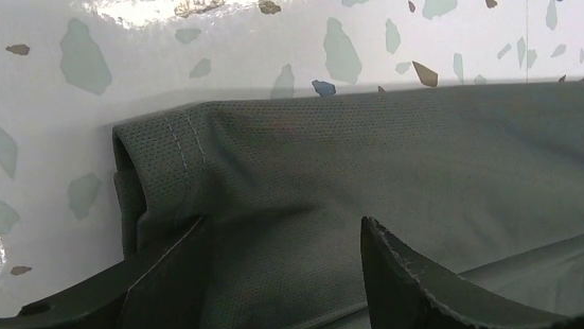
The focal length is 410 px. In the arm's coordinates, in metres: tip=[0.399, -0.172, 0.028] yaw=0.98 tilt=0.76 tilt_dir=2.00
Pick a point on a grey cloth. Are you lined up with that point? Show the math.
Grey cloth: pixel (509, 184)
Where the gripper would land if it went straight down: (270, 212)
Gap right in the picture ≈ 0.146 m
Gap up in the picture ≈ -0.007 m (measured in the arm's xy plane; from this camera angle, the point appears above the landing spot)
Picture right, in the arm's axes = (cos(yaw), sin(yaw)) = (cos(0.98), sin(0.98)) = (0.557, 0.830)
Picture up, in the arm's axes = (-sin(yaw), cos(yaw)) = (-0.830, 0.557)
Move = gap right · picture right + gap up · picture up = 0.146 · (0.557, 0.830) + (-0.007) · (-0.830, 0.557) = (0.087, 0.117) m
New position = tip + move = (0.399, -0.172) + (0.087, 0.117) = (0.486, -0.055) m
Distance to move = √(0.087² + 0.117²) = 0.146 m
Lined up (within 0.02 m)? 0.146 ≥ 0.02, so no
